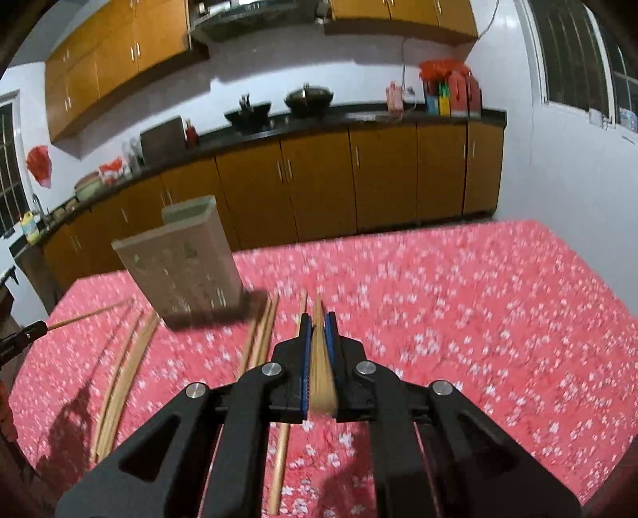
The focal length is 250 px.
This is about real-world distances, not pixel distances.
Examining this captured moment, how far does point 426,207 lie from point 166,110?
2138 mm

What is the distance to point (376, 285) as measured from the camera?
12.79 inches

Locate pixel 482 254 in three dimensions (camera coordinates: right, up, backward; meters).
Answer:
(0.273, 0.008, -0.345)

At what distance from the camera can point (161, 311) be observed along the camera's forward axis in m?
0.28

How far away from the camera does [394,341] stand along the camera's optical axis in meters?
0.24

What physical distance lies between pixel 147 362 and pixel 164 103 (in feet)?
6.84

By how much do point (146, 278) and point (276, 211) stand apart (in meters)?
1.24

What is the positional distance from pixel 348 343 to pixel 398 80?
2116mm

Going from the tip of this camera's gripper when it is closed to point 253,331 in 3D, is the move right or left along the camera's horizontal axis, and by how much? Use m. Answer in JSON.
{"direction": "left", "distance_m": 0.079}

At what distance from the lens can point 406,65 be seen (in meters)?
1.42

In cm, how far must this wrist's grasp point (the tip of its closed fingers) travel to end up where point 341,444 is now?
12.4

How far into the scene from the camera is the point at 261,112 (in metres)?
1.31

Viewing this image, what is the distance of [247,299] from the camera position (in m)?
0.33

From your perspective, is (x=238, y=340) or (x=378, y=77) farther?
(x=378, y=77)

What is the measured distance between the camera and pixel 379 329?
26.2 cm

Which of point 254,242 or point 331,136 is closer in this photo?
point 331,136

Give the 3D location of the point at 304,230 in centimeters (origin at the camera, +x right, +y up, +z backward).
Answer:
(-8.9, 17.5, -154.1)

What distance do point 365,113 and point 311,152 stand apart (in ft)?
2.43

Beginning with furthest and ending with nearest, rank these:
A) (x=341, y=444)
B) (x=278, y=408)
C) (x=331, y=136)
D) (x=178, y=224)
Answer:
(x=331, y=136) → (x=178, y=224) → (x=341, y=444) → (x=278, y=408)

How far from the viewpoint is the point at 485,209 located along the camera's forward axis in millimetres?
1556

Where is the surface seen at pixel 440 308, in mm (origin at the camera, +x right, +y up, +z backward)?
(148, -61, -272)

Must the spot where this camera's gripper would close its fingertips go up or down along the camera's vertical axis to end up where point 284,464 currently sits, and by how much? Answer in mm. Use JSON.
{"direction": "down", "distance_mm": 135}

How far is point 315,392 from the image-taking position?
0.07 meters

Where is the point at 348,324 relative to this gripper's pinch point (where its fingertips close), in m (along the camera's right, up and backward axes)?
(0.033, -0.040, -0.146)

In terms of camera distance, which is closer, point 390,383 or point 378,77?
point 390,383

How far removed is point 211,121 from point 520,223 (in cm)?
198.5

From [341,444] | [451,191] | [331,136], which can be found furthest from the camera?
[451,191]
